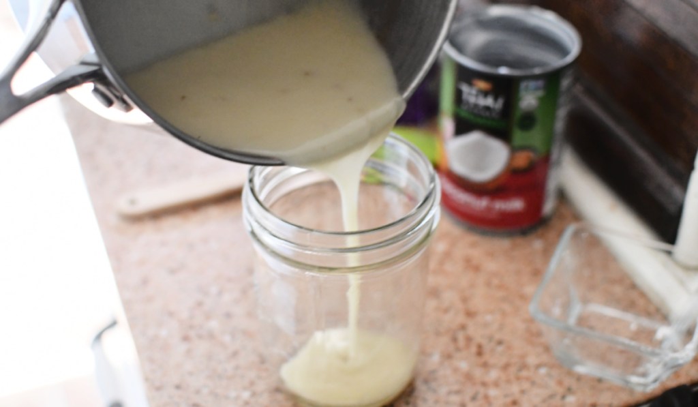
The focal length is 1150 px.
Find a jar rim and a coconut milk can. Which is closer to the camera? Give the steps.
Jar rim: at (359, 232), depth ~ 50.2 cm
Coconut milk can: at (504, 114), depth ~ 58.8 cm
Depths: 50.2 < 58.8
Closer to the camera: jar rim
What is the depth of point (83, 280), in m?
0.67
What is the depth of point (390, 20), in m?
0.51
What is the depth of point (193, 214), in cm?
65.4
